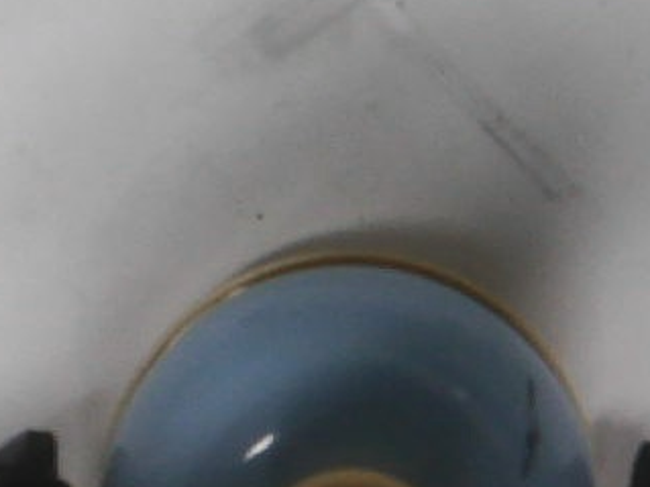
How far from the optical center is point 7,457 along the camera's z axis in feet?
0.351

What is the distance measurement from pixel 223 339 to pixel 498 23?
0.207ft

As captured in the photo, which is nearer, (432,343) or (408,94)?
(432,343)

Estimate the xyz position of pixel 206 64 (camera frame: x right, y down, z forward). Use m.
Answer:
(-0.017, -0.025, 0.143)

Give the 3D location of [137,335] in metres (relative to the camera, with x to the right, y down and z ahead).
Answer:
(-0.026, 0.013, 0.141)

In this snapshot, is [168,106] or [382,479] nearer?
[382,479]

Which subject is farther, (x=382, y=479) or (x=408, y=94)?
(x=408, y=94)

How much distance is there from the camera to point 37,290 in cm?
14.2

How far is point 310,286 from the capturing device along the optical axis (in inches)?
4.47

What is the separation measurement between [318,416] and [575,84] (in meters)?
0.067

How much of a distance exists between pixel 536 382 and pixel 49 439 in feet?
0.184

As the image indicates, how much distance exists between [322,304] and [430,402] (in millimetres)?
17

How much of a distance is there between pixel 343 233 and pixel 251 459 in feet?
0.155

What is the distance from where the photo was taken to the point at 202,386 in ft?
0.353

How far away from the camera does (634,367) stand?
0.138 m

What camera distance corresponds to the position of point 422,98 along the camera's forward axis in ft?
0.464

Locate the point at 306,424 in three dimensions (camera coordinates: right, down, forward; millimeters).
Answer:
(-2, 18, 101)

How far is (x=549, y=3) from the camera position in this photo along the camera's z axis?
14.2cm

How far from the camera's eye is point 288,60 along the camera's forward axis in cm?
14.2

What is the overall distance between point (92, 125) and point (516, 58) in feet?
0.198

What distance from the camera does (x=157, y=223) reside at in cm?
14.2
